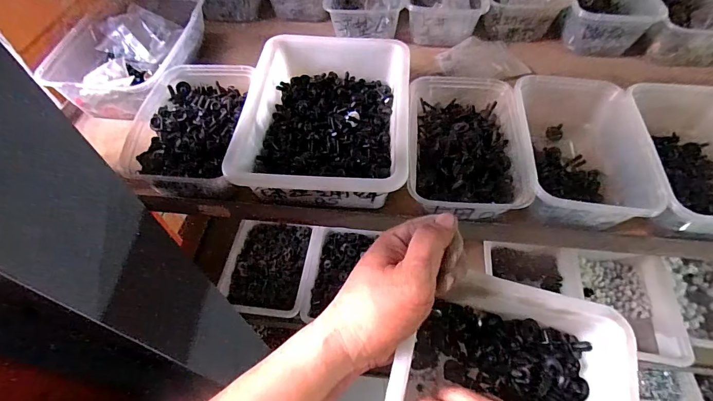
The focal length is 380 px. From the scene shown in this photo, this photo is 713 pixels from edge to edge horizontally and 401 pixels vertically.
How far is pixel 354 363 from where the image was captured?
270 millimetres

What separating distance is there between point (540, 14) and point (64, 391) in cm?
100.8

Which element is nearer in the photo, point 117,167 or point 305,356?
point 305,356

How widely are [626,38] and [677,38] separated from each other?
0.190ft

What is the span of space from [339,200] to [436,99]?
0.711 ft

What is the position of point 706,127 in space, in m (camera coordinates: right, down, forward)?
(0.391, -0.082, 0.423)

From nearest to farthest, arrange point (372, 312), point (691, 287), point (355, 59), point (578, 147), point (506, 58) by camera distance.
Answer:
point (372, 312) < point (578, 147) < point (355, 59) < point (506, 58) < point (691, 287)

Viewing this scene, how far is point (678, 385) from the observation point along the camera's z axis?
45.34 inches

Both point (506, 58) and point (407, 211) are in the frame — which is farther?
point (506, 58)

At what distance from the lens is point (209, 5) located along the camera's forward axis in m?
0.57

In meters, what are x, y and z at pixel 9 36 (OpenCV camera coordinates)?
(-0.455, -0.216, 0.496)

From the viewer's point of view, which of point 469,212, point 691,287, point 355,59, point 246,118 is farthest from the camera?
point 691,287

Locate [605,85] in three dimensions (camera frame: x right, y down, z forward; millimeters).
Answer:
(277, -128, 420)

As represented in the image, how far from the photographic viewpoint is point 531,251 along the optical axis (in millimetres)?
844

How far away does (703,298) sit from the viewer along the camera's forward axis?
2.726ft

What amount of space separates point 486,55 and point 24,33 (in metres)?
0.64

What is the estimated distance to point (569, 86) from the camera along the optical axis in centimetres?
43.0

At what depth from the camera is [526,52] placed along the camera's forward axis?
56.9 cm

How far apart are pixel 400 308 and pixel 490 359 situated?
12.5 centimetres

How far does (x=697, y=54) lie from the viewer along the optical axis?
0.52 m

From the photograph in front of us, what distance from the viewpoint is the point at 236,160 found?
1.242ft

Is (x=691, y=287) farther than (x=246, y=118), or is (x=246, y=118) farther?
(x=691, y=287)

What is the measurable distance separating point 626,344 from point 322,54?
0.44 metres
